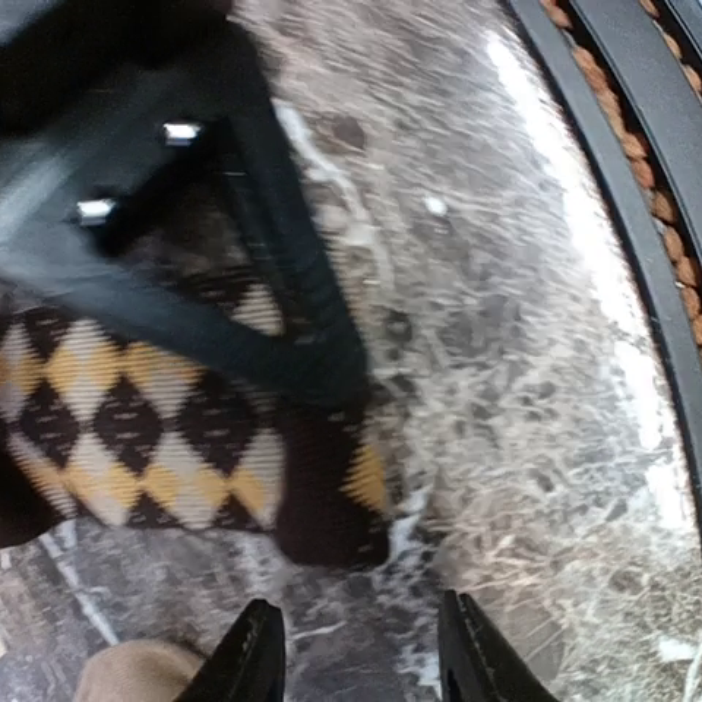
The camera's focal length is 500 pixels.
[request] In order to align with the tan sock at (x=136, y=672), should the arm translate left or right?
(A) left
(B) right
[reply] A
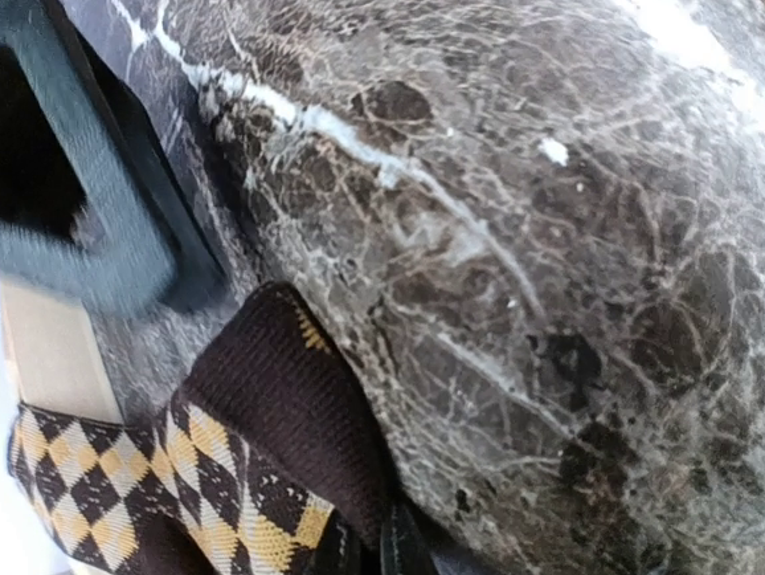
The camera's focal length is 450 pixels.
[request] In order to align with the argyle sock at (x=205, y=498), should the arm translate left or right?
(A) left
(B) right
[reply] A
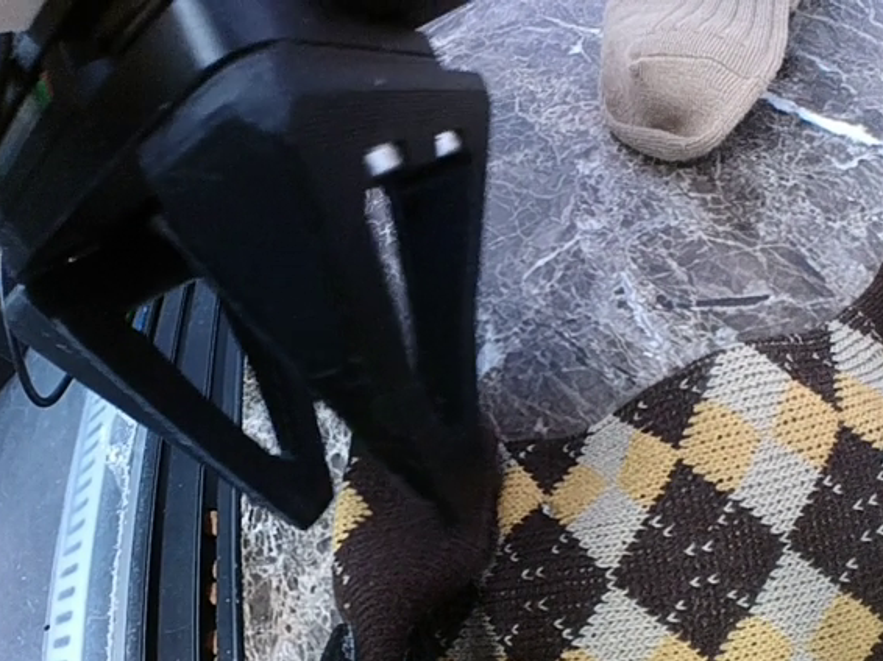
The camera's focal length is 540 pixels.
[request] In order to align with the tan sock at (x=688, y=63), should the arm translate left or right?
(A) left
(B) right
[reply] B
